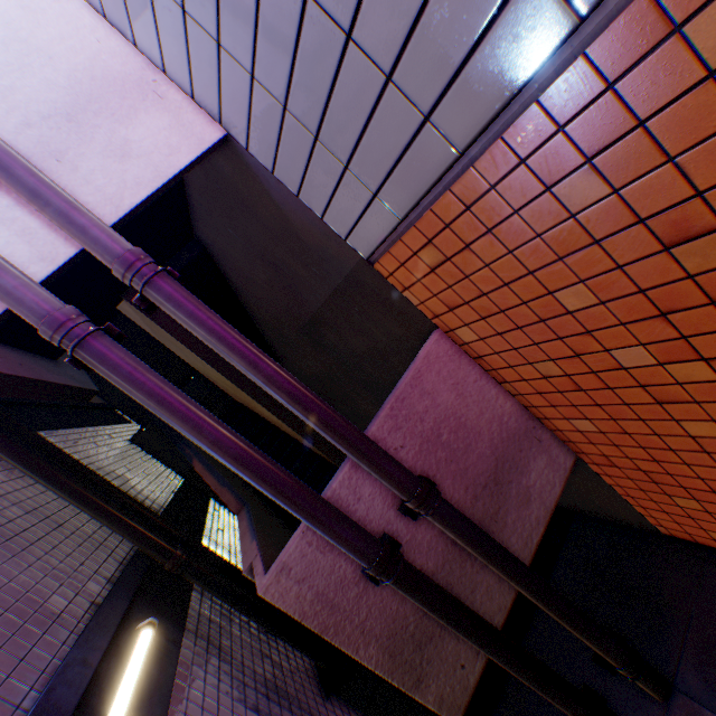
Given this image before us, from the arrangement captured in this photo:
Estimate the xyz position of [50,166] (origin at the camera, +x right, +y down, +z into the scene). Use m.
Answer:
(-2.20, -1.37, 2.56)

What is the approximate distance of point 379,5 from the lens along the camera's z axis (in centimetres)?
163

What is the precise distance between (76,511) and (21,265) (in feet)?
9.49

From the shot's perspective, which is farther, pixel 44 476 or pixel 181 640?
pixel 44 476

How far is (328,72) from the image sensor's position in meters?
2.05

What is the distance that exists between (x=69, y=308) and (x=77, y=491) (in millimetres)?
2479

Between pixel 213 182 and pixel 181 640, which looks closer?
pixel 181 640

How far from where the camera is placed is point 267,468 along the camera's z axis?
2.35 m

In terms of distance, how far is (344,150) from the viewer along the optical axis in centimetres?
243

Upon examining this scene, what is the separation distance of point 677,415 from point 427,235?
85.6 inches

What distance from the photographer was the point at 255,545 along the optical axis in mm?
3408

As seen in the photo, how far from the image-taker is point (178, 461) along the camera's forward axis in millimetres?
8617

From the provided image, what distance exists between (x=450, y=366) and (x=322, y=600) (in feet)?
7.34

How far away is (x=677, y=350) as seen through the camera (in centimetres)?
212

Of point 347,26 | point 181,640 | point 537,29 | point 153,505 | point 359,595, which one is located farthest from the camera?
point 153,505

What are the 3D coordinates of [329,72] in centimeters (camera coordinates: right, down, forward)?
(-16, -163, 204)

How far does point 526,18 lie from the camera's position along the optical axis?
138cm

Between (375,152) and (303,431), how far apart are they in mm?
4197

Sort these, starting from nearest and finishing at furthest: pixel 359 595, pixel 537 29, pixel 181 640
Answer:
pixel 537 29
pixel 359 595
pixel 181 640

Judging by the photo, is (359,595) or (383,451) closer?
(383,451)

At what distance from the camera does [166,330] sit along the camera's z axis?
5.11 m

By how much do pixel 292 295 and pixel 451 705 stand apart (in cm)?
465

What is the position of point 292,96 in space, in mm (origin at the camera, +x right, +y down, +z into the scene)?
(-427, -1705, 2336)
